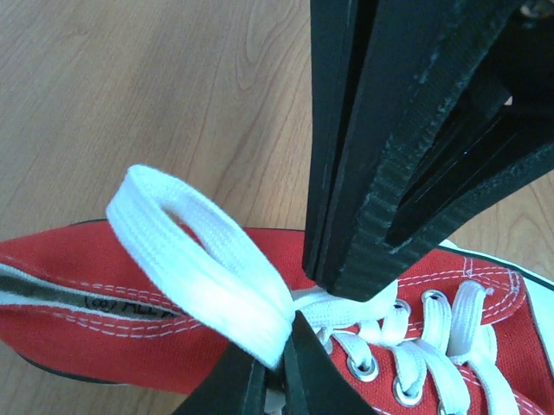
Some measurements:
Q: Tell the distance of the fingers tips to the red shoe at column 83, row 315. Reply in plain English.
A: Around 56 mm to the red shoe at column 83, row 315.
